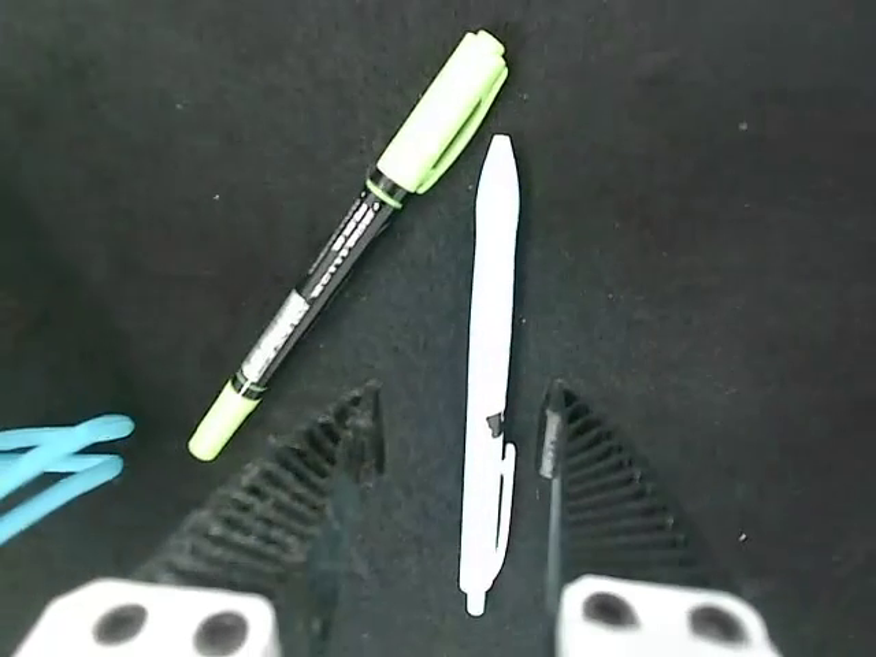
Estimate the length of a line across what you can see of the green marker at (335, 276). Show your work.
Physical span ≈ 14.2 cm
Opposite edges: (208, 460), (499, 41)
Apparent span = sqrt((499 - 208)^2 + (460 - 41)^2) = 510 px
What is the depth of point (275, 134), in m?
0.163
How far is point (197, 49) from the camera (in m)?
0.158
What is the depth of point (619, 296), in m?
0.171
